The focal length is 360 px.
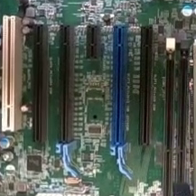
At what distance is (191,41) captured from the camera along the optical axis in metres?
0.27

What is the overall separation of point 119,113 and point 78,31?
71mm

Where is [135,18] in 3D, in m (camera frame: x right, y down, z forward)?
(0.029, -0.061, 0.273)

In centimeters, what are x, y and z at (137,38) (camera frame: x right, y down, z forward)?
(3.1, -4.6, 27.3)

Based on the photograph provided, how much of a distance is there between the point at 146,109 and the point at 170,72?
3.4cm

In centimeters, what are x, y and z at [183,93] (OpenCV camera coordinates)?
(6.5, -0.3, 26.4)

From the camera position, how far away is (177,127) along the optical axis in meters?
0.27

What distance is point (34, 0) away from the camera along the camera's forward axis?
0.945 ft

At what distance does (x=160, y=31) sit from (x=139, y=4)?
2.6 cm

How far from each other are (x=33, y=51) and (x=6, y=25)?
0.03m

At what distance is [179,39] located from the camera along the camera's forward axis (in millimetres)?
264

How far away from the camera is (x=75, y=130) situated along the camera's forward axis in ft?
0.94

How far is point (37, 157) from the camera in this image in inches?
11.58

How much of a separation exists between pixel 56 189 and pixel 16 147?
0.149ft

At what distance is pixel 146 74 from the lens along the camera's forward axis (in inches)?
10.49

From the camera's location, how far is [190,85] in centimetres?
26.5

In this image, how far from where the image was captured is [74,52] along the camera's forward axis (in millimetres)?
282

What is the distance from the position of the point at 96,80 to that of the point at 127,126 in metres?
0.04
